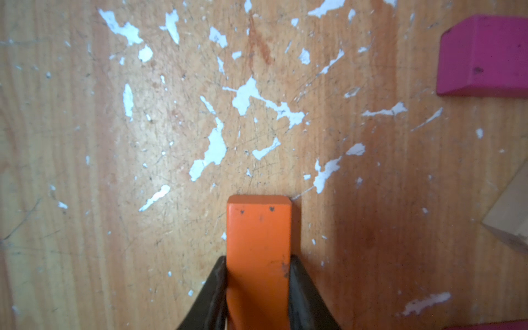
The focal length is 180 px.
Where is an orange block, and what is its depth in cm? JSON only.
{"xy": [259, 216], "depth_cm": 8.1}
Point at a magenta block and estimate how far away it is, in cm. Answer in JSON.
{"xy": [475, 66], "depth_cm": 8.2}
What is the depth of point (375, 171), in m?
0.099
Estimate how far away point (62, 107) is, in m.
0.092
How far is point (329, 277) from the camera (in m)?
0.103
